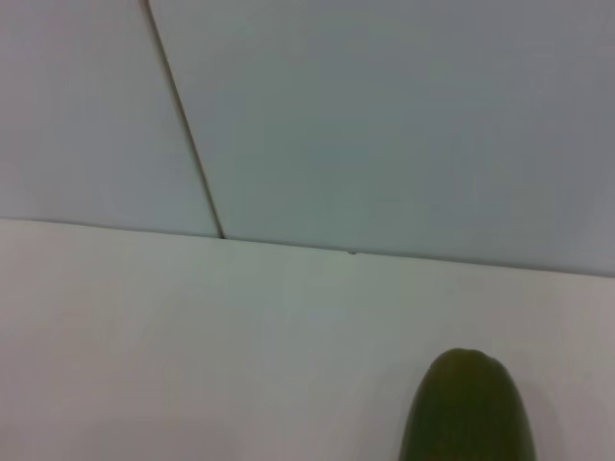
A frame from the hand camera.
the surface at <593, 209>-the surface at <520, 30> closer to camera = the surface at <520, 30>
the surface at <297, 110> vs the surface at <360, 263> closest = the surface at <297, 110>
estimated depth of the surface at <288, 166> = 0.276 meters
camera range to the surface at <243, 179> = 0.290 meters
measured depth of the surface at <313, 204> = 0.290 meters
the surface at <288, 166> / the surface at <520, 30> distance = 0.117 meters
distance between the surface at <313, 204> and the surface at <360, 263> = 0.041 meters
